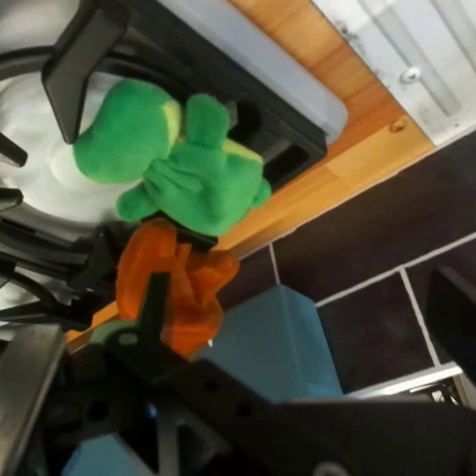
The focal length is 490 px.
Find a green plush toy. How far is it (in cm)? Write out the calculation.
Pixel: (204, 184)
Opposite edges: (76, 142), (261, 173)
Size in the image = √((261 − 76)² + (173 − 142)²) = 188 px
Actual size ≈ 6.0 cm
Depth = focal length × actual size / size in the image = 490 × 6.0 / 188 = 15.6 cm
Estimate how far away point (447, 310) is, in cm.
14.1
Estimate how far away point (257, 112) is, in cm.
17.1
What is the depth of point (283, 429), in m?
0.079
